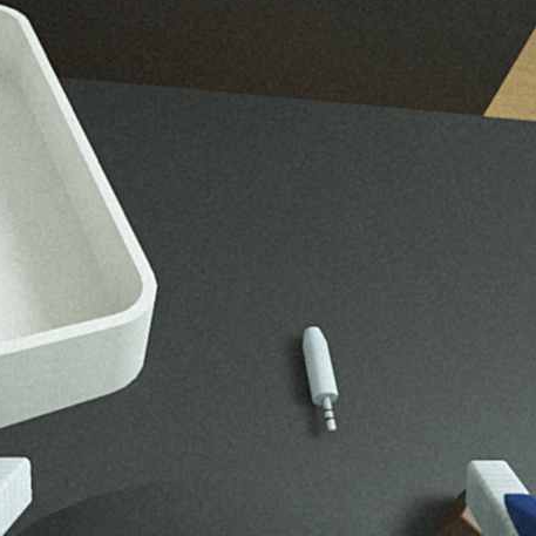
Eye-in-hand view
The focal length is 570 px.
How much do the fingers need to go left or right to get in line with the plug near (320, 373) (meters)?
right by 0.02m
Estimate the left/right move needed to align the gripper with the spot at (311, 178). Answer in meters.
right by 0.02m
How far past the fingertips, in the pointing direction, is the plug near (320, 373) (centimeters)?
10cm
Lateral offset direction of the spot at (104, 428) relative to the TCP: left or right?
left
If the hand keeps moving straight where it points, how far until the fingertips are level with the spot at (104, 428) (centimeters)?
6cm
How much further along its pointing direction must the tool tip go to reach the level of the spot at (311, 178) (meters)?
0.21m
